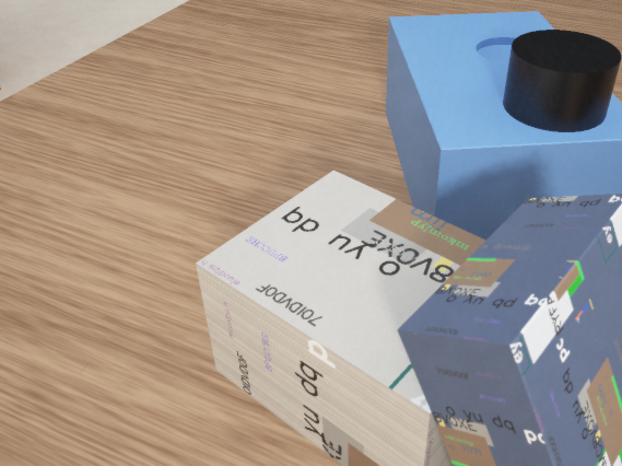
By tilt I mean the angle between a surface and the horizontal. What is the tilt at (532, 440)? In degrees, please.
90 deg
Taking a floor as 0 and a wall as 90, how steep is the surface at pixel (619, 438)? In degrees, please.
62 deg
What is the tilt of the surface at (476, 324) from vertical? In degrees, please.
62 deg
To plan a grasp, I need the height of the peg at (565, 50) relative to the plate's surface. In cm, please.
2.9 centimeters
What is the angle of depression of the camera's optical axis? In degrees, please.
39 deg
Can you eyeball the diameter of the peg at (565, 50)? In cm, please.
4.7 centimeters
